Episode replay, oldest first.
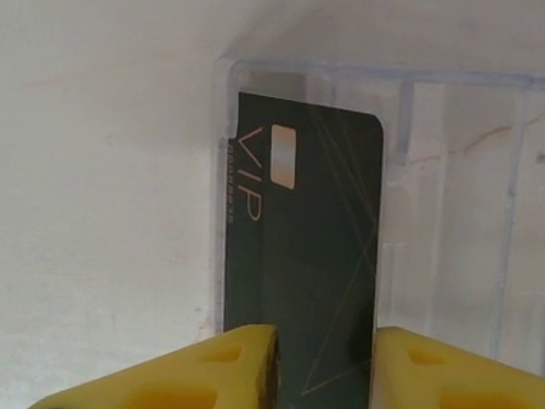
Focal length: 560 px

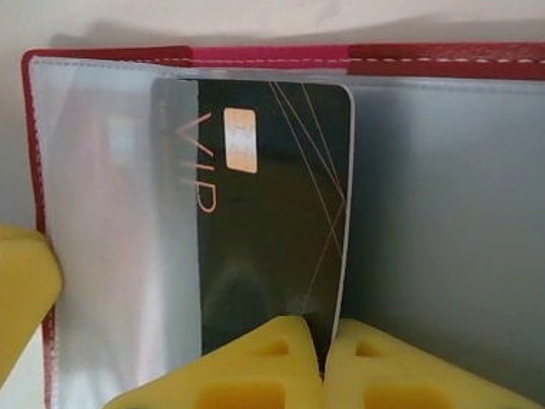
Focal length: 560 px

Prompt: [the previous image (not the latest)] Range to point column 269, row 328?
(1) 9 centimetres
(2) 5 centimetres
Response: 1

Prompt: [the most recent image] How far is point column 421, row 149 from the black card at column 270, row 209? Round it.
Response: 3 centimetres.

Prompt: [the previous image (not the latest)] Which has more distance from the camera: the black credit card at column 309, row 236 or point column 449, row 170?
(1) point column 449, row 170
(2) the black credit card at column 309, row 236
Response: 1

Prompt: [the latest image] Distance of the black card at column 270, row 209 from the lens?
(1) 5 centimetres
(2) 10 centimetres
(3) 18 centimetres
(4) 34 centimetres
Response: 2

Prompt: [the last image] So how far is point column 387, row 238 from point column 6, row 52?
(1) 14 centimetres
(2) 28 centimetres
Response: 1

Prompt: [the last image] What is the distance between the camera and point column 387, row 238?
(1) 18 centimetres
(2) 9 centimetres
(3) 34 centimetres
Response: 2

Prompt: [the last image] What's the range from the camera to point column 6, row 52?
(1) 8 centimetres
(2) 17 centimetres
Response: 2

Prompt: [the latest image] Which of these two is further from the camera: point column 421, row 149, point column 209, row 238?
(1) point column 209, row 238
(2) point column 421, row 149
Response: 1

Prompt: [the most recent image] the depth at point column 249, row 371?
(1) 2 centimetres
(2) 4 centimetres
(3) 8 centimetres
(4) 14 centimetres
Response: 3

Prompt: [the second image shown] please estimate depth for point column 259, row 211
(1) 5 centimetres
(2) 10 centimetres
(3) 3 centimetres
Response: 2

